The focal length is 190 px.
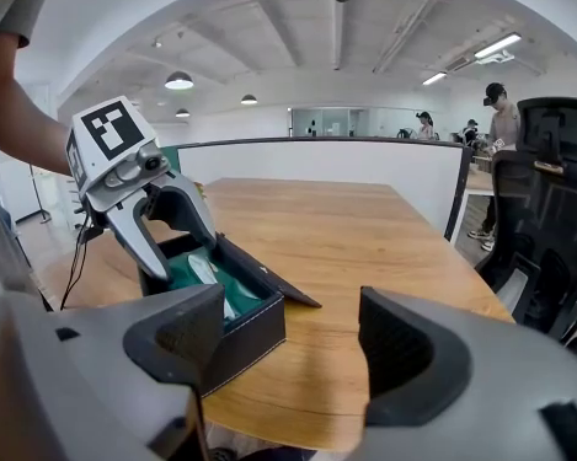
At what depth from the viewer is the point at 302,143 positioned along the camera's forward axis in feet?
3.112

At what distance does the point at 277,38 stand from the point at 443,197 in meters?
4.767

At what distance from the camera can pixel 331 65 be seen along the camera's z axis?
13.905ft

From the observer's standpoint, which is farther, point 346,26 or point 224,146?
point 346,26

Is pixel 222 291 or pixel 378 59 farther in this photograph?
pixel 378 59

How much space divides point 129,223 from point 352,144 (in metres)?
0.989

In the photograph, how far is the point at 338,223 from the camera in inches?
21.37

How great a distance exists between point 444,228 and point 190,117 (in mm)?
7541

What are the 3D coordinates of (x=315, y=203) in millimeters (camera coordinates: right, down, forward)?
(102, -101, 693)

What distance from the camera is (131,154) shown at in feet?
0.494

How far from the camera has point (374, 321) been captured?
0.253 ft

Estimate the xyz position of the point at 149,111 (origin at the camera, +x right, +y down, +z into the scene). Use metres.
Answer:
(-4.541, -3.602, 4.394)

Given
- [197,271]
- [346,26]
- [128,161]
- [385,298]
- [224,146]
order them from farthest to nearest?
[346,26]
[224,146]
[197,271]
[128,161]
[385,298]

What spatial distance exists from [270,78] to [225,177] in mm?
5642

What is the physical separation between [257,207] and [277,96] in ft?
19.478

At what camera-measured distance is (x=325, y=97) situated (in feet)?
15.667

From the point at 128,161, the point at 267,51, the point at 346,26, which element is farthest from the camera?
the point at 267,51

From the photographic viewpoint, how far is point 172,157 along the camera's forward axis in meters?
1.185

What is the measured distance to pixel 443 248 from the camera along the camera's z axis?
0.385 m

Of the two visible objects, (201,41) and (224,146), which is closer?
(224,146)

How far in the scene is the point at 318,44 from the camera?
3.277 m

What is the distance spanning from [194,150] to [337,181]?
963 millimetres

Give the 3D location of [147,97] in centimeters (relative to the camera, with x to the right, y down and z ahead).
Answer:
(-458.8, -397.3, 413.9)
